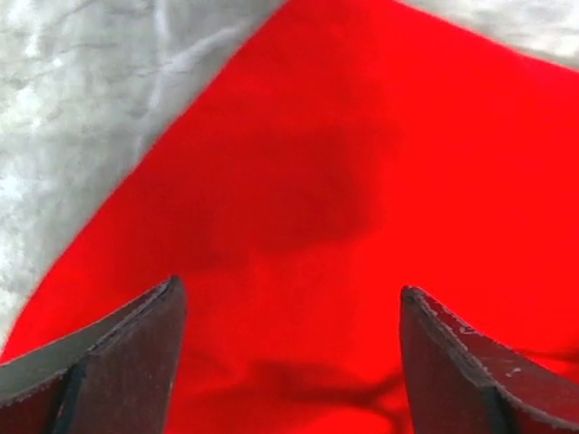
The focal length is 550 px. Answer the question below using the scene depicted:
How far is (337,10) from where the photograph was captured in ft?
0.562

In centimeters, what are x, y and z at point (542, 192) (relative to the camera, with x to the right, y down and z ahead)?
(10.5, -1.0, 22.2)

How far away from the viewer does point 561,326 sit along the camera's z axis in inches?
10.15

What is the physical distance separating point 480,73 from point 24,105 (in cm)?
15.1

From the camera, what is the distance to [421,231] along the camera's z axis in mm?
210

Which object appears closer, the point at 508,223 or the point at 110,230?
the point at 110,230

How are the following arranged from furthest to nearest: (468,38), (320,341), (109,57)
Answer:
(320,341) → (468,38) → (109,57)

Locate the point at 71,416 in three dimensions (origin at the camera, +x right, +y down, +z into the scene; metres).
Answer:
(-0.033, 0.030, 0.082)

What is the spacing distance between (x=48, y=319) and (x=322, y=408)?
10.7 centimetres

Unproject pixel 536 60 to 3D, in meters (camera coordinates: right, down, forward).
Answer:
(0.094, -0.059, 0.203)

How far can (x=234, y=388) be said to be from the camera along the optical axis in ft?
0.659

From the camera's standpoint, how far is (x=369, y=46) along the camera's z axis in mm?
179

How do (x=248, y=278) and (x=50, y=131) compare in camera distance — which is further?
(x=248, y=278)

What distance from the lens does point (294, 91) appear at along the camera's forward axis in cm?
17.6

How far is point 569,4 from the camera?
0.207m

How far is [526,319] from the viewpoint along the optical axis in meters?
0.247

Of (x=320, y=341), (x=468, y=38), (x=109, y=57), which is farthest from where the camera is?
(x=320, y=341)

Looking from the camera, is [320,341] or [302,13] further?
[320,341]

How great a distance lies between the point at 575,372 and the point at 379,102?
180mm

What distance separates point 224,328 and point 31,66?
0.336ft

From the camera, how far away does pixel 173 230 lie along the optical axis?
0.577 ft

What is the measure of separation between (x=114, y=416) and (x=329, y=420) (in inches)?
5.14

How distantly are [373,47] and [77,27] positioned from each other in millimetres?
90
